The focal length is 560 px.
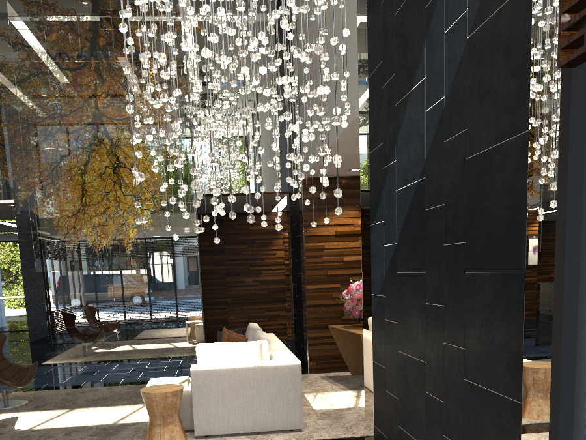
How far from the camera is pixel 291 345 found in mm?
11291

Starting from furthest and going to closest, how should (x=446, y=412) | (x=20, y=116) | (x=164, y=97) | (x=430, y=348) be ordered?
1. (x=20, y=116)
2. (x=430, y=348)
3. (x=446, y=412)
4. (x=164, y=97)

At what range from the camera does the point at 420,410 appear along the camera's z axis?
349 cm

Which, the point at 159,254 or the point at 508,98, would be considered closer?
the point at 508,98

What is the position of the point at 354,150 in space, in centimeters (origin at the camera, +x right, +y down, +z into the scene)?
(68, -73, 661)

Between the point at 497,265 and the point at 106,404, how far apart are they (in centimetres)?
540

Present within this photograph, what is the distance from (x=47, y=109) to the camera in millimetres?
8295

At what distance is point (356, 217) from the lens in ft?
27.2

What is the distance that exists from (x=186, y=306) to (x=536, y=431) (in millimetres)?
7530

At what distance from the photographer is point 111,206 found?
829 cm

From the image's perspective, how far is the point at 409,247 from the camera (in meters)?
3.78

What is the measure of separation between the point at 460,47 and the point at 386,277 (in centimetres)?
171

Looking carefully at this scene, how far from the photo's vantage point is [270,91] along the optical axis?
287cm

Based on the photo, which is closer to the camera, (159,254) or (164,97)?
(164,97)

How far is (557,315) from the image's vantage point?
203 cm

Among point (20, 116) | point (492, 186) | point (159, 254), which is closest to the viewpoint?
point (492, 186)

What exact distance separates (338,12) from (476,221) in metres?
3.58

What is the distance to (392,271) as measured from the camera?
4109mm

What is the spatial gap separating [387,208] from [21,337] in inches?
560

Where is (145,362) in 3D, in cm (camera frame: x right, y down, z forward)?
(-245, 231, 901)

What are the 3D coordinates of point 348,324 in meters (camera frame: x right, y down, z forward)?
(0.78, 1.43, 7.73)

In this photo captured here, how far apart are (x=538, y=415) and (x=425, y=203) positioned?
5.24 feet

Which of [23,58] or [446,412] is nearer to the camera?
[446,412]
